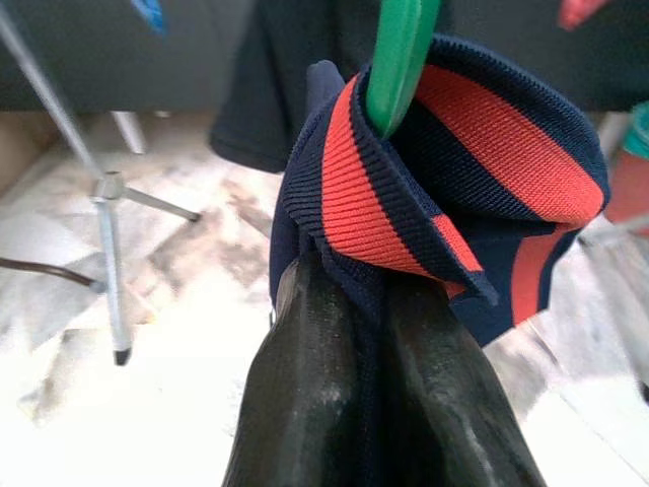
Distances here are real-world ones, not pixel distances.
### How far is point 240,312 to point 104,426? Use a full sentence.
Point 104,426 lies at a distance from point 240,312 of about 33.7 cm.

### How far is point 544,398 to point 621,343? Use a full sentence.
Point 621,343 lies at a distance from point 544,398 of about 22.6 cm.

### How far is point 10,311 to point 220,389? Use a full sentence.
Point 220,389 lies at a distance from point 10,311 of about 56.4 cm.

### I want the one farther from the camera, point 104,426 or point 10,311. Use a full sentence.
Of point 104,426 and point 10,311, the more remote from the camera is point 10,311.

